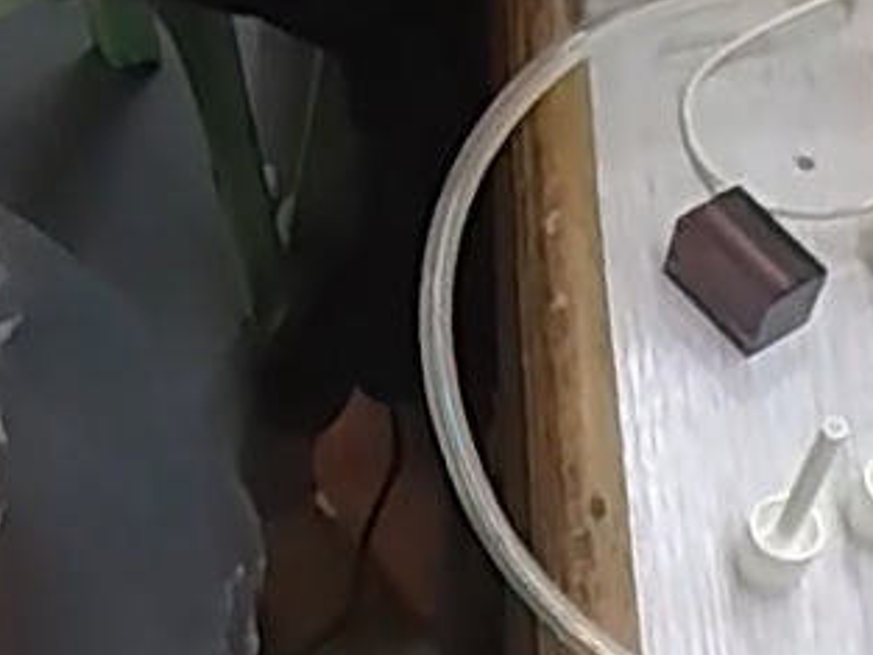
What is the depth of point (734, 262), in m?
0.462
